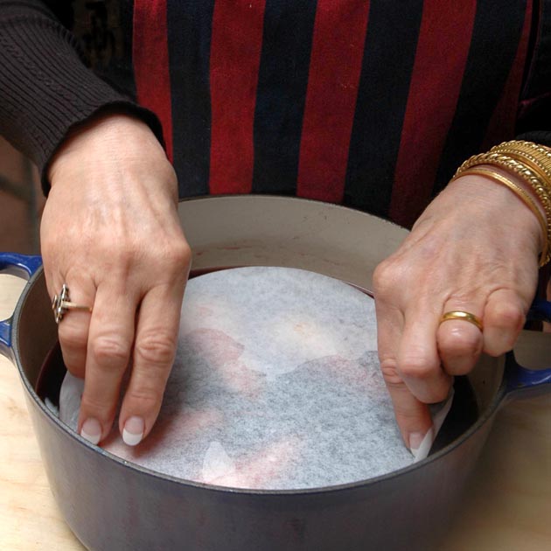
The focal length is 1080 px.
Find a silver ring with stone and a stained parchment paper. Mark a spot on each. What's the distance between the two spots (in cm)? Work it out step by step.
Silver ring with stone: pixel (65, 304), depth ≈ 57.0 cm
Stained parchment paper: pixel (269, 387), depth ≈ 62.9 cm
Difference across the image ≈ 11.9 cm
Depth difference = 62.9 - 57.0 = 5.9 cm
Distance = sqrt(difference across the image^2 + depth difference^2) = sqrt(11.9^2 + 5.9^2) = 13.3 cm
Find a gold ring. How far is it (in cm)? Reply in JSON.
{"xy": [462, 317], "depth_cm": 55.3}
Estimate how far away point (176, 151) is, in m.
0.850
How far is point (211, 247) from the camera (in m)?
0.743
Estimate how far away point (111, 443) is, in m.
0.588
